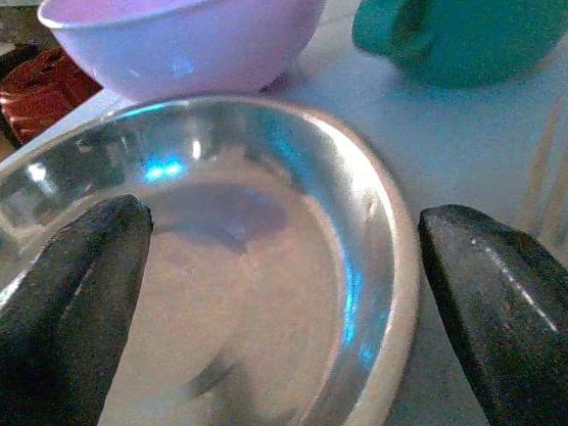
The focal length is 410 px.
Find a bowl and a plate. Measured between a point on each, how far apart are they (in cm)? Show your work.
Bowl: pixel (191, 29), depth ≈ 15.9 cm
Plate: pixel (244, 274), depth ≈ 13.4 cm
Offset across the image ≈ 9.3 cm
Depth offset = 15.9 - 13.4 = 2.5 cm
Straight-line distance = sqrt(offset across the image^2 + depth offset^2) = sqrt(9.3^2 + 2.5^2) = 9.6 cm
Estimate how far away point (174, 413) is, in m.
0.108
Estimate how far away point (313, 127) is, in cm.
13.9
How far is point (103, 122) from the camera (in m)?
0.175
